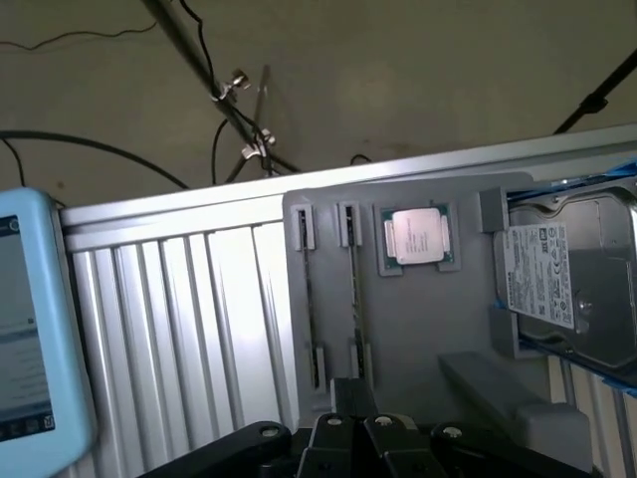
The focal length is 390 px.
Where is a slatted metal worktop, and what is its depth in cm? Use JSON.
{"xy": [188, 320], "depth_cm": 32.5}
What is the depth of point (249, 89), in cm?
114.9
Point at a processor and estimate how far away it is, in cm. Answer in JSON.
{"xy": [417, 237], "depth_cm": 30.6}
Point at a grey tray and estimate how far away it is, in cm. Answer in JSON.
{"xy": [417, 330], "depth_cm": 31.9}
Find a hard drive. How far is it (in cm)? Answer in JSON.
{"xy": [562, 285], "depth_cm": 22.9}
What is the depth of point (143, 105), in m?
1.143
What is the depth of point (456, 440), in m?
0.098
